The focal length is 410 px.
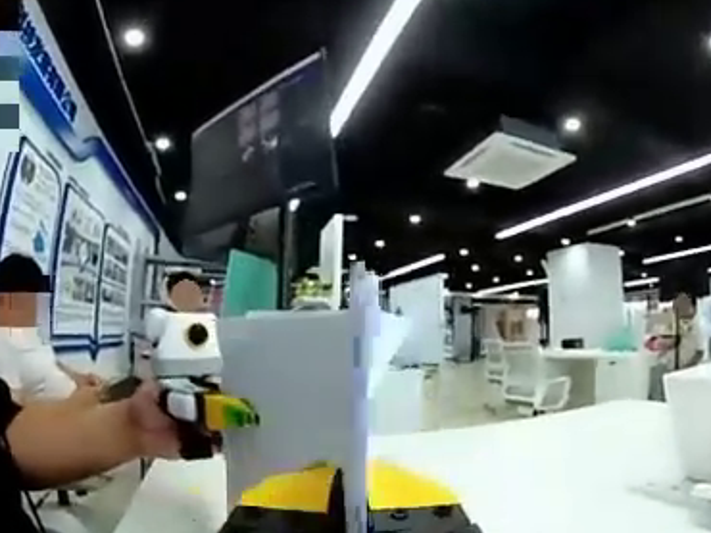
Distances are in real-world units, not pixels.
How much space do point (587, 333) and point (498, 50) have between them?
13.401 feet

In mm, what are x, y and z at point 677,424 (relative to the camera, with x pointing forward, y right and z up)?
(348, 394, -187)

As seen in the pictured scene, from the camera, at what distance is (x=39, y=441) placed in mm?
322

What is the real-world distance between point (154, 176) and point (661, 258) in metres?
7.400

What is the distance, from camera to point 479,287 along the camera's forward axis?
5.163m

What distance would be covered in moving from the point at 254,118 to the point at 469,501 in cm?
100.6

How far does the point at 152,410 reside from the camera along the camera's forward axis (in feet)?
1.159

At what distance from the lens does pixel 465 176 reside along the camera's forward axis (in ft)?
12.183

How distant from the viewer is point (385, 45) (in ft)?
6.890

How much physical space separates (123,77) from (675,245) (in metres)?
7.333

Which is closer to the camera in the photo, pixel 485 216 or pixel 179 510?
pixel 179 510

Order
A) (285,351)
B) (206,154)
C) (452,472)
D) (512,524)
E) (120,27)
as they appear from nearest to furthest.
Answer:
(285,351), (512,524), (452,472), (206,154), (120,27)

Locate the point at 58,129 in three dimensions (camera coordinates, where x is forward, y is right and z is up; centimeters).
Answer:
(200.4, -191.9, 91.2)

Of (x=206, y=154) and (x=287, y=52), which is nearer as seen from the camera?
(x=206, y=154)

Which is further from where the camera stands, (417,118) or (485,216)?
(485,216)

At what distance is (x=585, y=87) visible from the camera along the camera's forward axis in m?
2.625

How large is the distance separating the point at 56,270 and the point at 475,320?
464.5 cm

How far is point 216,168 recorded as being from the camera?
113.9 cm

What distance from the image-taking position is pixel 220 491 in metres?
0.413

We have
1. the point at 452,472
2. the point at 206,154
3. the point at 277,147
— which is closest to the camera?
the point at 452,472

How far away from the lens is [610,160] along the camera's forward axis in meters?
3.576

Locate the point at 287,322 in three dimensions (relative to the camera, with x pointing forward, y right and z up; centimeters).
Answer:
(27.7, -4.7, -3.9)

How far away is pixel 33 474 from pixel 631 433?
37.58 inches
